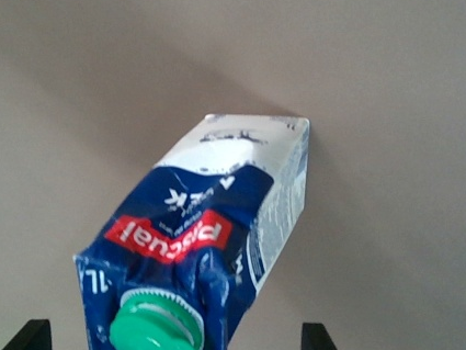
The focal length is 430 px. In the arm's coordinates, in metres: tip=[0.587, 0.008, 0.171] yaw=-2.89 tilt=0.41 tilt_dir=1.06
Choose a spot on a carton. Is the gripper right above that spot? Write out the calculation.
Carton: pixel (196, 244)
Spot straight below the gripper: (180, 332)
Error right in the picture ≈ 0.007 m
Error up in the picture ≈ 0.042 m
Picture right, in the arm's axes = (cos(yaw), sin(yaw)) = (cos(-2.89), sin(-2.89)) = (-0.969, -0.249)
Picture up, in the arm's axes = (-sin(yaw), cos(yaw)) = (0.249, -0.969)
Move = error right × picture right + error up × picture up = 0.007 × (-0.969, -0.249) + 0.042 × (0.249, -0.969) = (0.004, -0.042) m
Goal = tip + move = (0.587, 0.008) + (0.004, -0.042) = (0.591, -0.034) m
Length of the move = √(0.004² + (-0.042)²) = 0.042 m
Lined up (within 0.02 m)? 0.042 ≥ 0.02, so no
